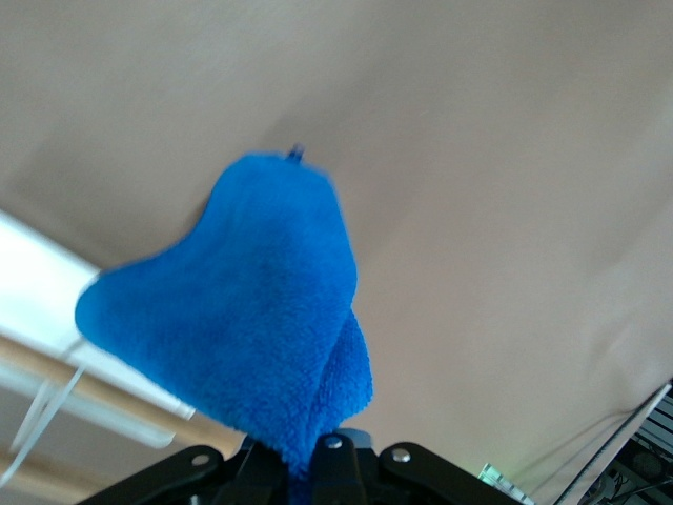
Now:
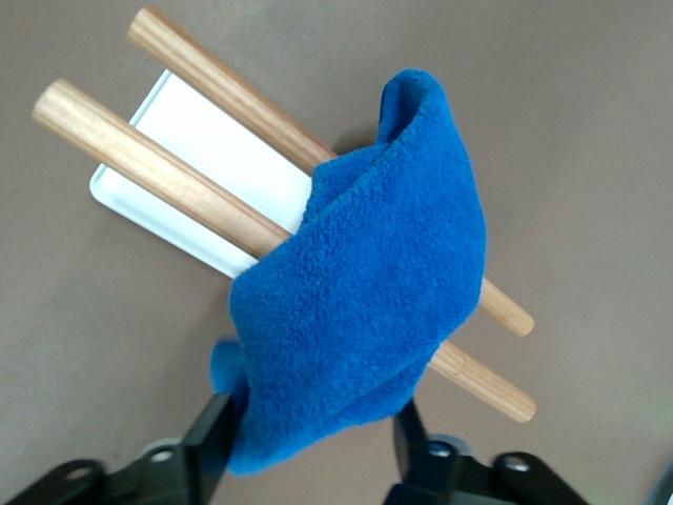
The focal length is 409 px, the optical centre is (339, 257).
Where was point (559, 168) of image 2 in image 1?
hidden
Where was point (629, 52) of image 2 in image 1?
[416, 192]
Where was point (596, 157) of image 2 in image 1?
[381, 276]
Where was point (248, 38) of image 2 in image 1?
[27, 183]
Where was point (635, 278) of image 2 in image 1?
[417, 371]
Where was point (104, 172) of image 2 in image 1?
out of view
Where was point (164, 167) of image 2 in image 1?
out of view
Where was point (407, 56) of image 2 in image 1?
[189, 196]
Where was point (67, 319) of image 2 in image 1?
out of view
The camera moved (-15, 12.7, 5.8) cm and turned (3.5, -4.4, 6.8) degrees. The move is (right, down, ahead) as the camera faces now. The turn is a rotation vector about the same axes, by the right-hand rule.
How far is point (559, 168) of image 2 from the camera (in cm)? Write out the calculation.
Match in image 1: hidden, so can't triangulate
Depth ≈ 34.8 cm
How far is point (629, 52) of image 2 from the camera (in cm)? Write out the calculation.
Match in image 1: (416, 192)
Lens distortion: small
With the camera's turn undone = (416, 192) rotated by (-3.5, 4.4, -6.8) degrees = (441, 206)
Parallax in x = 441 − 629 = -188 px
Pixels from centre = 441 − 339 = 102 px
Depth = (focal length × move right − pixels from centre × move ahead) / parallax = (409 × (-15) − 102 × 5.8) / (-188) = (-6135 − 591.6) / (-188) = -6726.6 / (-188) = 35.8 cm
